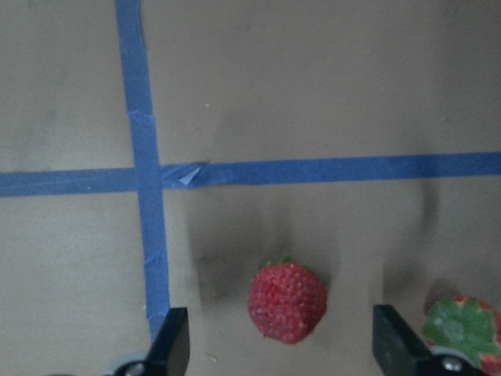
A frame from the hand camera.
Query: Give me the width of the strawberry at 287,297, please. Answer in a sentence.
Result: My estimate is 30 mm.
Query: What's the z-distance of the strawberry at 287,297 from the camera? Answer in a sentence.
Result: I'd say 139 mm.
